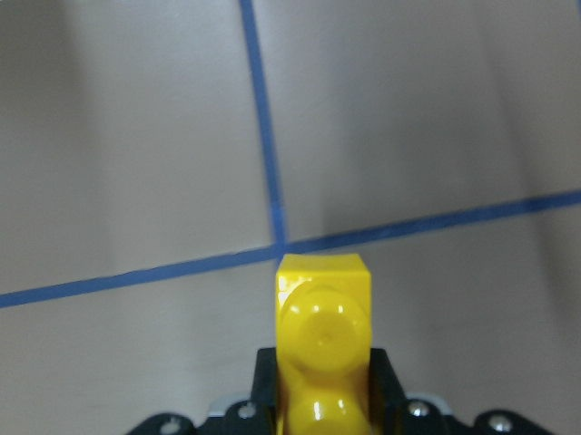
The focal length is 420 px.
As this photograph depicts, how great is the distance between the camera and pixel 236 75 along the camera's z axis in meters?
0.312

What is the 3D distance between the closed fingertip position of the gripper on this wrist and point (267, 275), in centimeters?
14.3

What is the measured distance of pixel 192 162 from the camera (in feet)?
1.012

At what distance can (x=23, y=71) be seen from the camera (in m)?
0.324

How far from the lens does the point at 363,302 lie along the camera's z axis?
0.442 ft

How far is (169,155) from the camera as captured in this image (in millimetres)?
310

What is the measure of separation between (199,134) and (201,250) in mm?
85

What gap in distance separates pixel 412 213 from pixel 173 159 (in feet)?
0.580

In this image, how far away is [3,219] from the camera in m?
0.314

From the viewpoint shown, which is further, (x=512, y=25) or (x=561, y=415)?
(x=512, y=25)

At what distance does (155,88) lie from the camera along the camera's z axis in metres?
0.315

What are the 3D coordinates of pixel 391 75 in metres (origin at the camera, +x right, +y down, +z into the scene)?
(0.072, -0.104, 0.305)

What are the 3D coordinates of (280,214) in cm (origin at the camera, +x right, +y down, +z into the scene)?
(-0.9, -0.4, 30.2)

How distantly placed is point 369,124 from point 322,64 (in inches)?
2.22

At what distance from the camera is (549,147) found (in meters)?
0.294

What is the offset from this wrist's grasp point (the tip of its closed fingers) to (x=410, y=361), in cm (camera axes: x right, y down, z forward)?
(6.8, 4.0, 12.7)

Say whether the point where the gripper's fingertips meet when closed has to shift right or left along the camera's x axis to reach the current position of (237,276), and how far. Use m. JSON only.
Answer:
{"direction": "left", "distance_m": 0.052}

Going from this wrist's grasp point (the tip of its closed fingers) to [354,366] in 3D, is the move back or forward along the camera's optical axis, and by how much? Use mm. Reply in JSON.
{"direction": "back", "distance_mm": 29}

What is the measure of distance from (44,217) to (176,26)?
17.4 centimetres

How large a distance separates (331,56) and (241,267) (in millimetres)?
168

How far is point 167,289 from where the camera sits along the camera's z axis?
11.88 inches

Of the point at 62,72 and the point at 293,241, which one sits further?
the point at 62,72

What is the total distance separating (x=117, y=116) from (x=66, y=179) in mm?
61

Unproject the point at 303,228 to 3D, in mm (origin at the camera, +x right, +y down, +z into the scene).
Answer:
(8, 7, 300)

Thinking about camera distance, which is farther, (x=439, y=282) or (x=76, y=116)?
(x=76, y=116)
